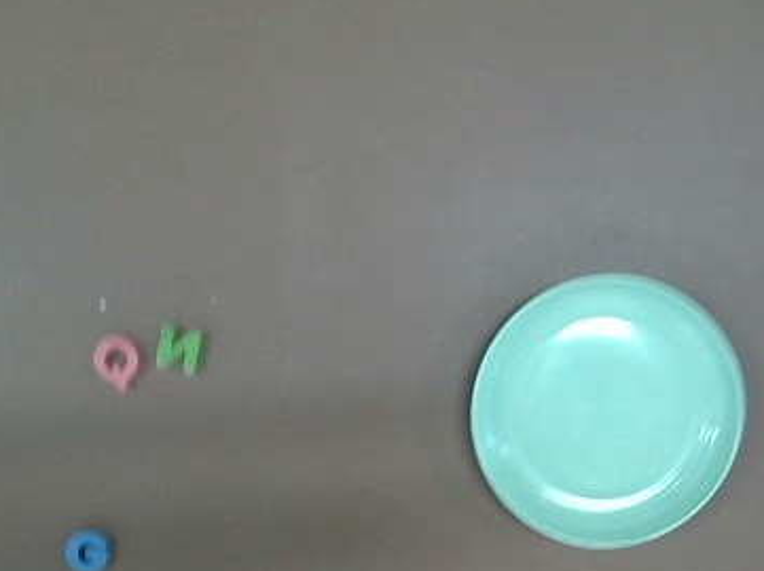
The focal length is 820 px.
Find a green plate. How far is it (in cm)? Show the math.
Position in the image: (610, 385)
Opposite edges: (607, 275), (607, 548)
Span in pixels = 548 - 275 = 273 px
Real span ~ 20.0 cm
Distance from the camera = focal length * real span / span in pixels = 820 * 20.0 / 273 = 60.1 cm
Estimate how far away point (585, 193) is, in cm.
60.2
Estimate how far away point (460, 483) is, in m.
0.620
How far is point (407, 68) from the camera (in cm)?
59.2
